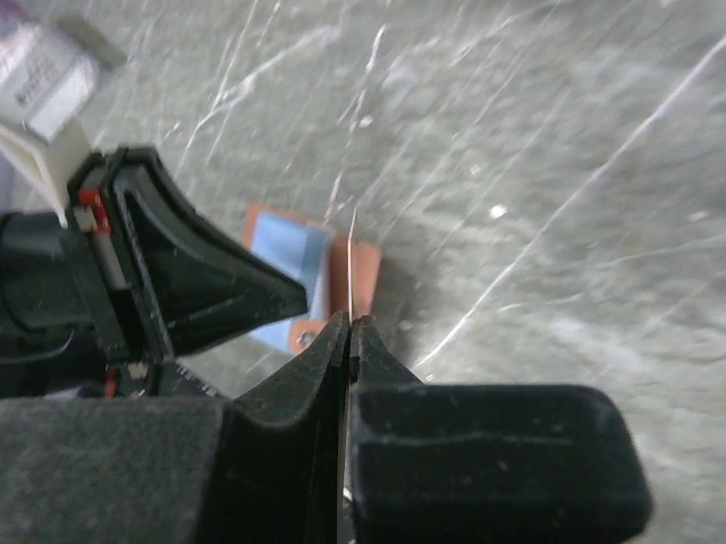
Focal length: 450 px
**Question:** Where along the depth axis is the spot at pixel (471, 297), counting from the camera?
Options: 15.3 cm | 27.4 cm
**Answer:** 27.4 cm

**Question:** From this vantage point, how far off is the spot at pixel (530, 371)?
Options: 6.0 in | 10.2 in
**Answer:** 10.2 in

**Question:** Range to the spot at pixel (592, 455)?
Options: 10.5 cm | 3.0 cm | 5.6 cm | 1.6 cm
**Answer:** 3.0 cm

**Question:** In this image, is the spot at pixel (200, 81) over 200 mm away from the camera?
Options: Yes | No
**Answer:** Yes

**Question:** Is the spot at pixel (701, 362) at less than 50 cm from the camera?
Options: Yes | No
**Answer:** Yes

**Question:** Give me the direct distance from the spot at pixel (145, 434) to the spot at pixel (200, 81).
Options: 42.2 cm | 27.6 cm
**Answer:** 42.2 cm

